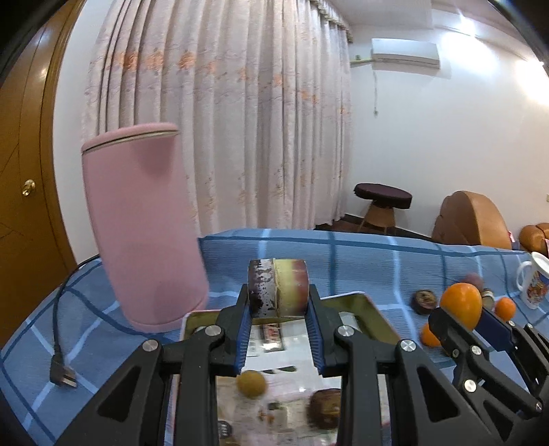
The z-distance from the camera to point 176,180 is 19.3 centimetres.
The z-distance from the camera to point 373,203 is 196.7 centimetres.
The z-distance from the camera to point 423,206 is 202.9 centimetres.
The z-distance from the camera to point 208,314 is 19.8 centimetres.
The z-distance from the camera to point 246,406 is 14.1 centimetres.
